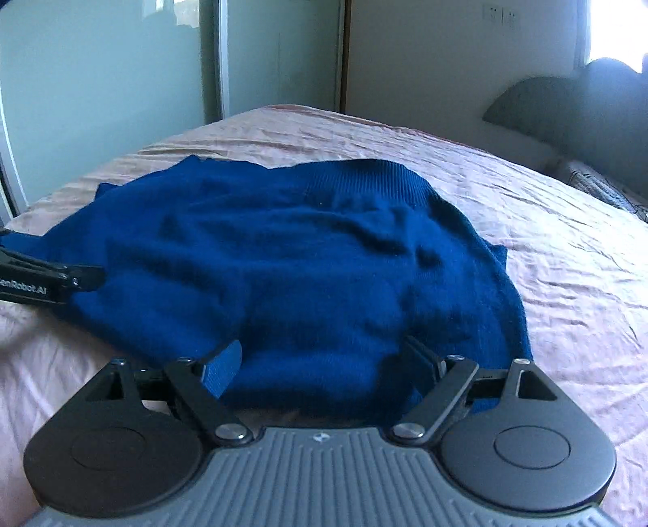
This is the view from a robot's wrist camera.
Work out how far the blue sweater at (283, 259) is from the bed at (566, 243). (Unit: inches) 13in
The blue sweater at (283, 259): how much farther than the spot at (395, 416) (inches)? 3in
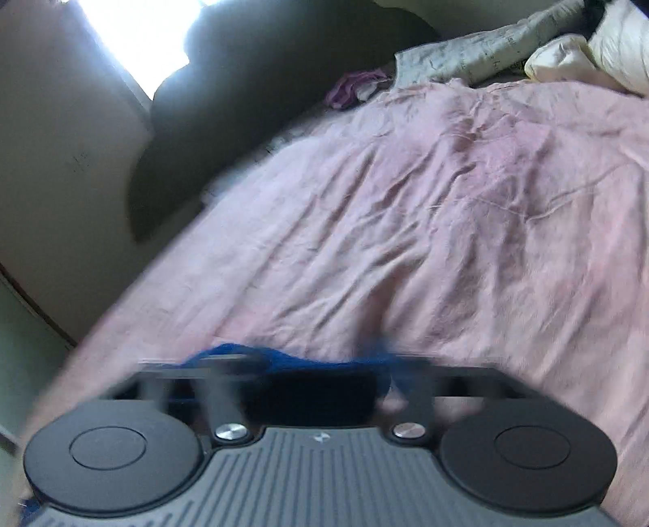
Work out how far the pink bedspread at (446, 203) is from the small purple cloth at (352, 84). (Unit: inches) 36in
The dark headboard at (243, 80): how much farther than the pink bedspread at (446, 203) (inches)? 40in
